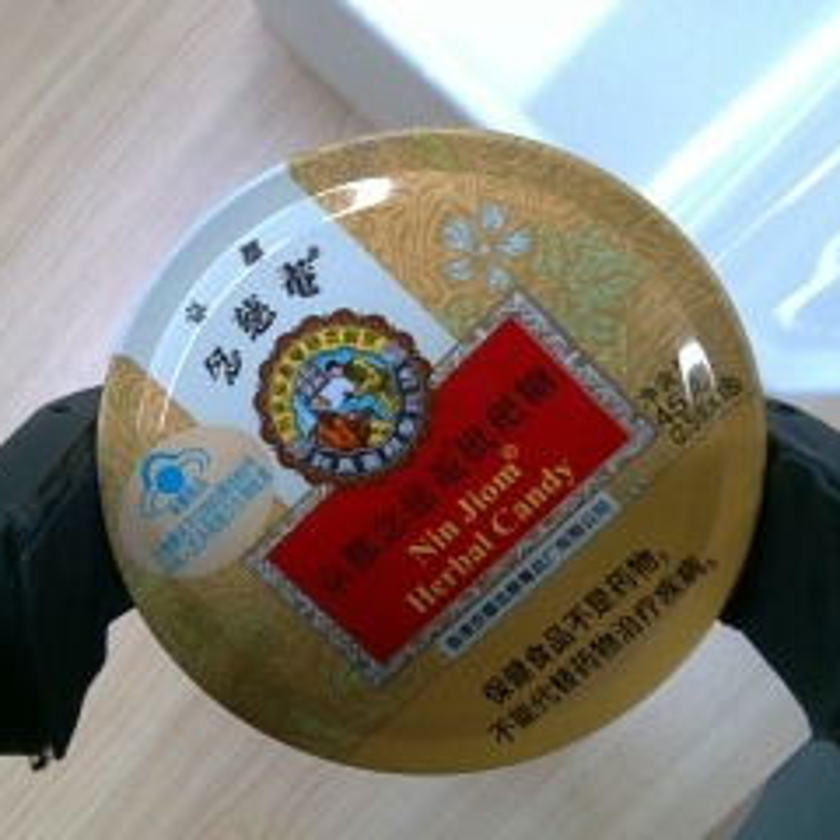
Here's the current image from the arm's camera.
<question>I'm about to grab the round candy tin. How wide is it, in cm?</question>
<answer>6.5 cm</answer>
